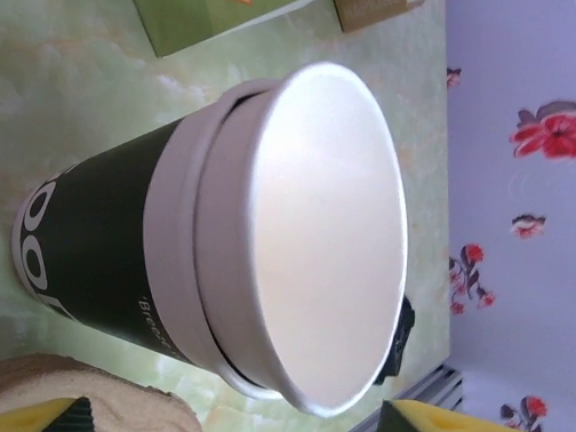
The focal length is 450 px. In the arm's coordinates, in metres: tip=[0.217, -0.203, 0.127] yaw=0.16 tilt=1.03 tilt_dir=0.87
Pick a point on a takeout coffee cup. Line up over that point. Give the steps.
Takeout coffee cup: pixel (232, 241)
Where the gripper would land: (213, 388)
Gap right in the picture: about -0.009 m (as if seen from straight overhead; perspective puts the point's pixel right of the landing spot)
Gap up in the picture: about 0.031 m
Picture right, in the arm's axes = (cos(yaw), sin(yaw)) = (cos(0.16), sin(0.16)) = (0.987, 0.159)
Picture up, in the arm's axes = (-sin(yaw), cos(yaw)) = (-0.159, 0.987)
Move = gap right * picture right + gap up * picture up = -0.009 * (0.987, 0.159) + 0.031 * (-0.159, 0.987) = (-0.014, 0.029) m
Goal = tip + move = (0.217, -0.203) + (-0.014, 0.029) = (0.203, -0.174) m
Length of the move = sqrt((-0.014)^2 + 0.029^2) = 0.032 m
Lined up to begin with (within 0.02 m)? 0.032 >= 0.02, so no
